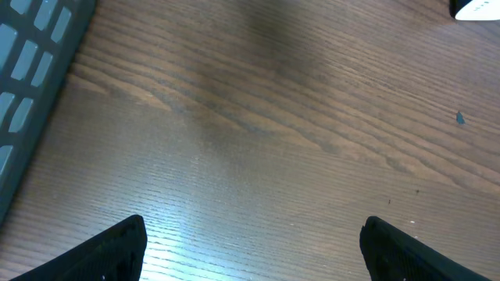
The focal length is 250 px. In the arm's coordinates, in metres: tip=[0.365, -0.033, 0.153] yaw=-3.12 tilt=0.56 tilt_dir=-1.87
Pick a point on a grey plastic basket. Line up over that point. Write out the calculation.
Grey plastic basket: at (42, 23)
Spot straight below the gripper: (219, 185)
Gap right in the picture: about -0.124 m
Gap up in the picture: about 0.115 m
Picture right, in the arm's axes = (cos(yaw), sin(yaw)) = (cos(-3.12), sin(-3.12)) = (-1.000, -0.022)
Picture up, in the arm's axes = (-sin(yaw), cos(yaw)) = (0.022, -1.000)
Move = gap right * picture right + gap up * picture up = -0.124 * (-1.000, -0.022) + 0.115 * (0.022, -1.000) = (0.127, -0.112) m
Target = tip + move = (0.365, -0.033) + (0.127, -0.112) = (0.492, -0.145) m
Length of the move = sqrt(0.127^2 + (-0.112)^2) = 0.169 m
Lined up before moving (within 0.02 m)? 0.169 >= 0.02, so no
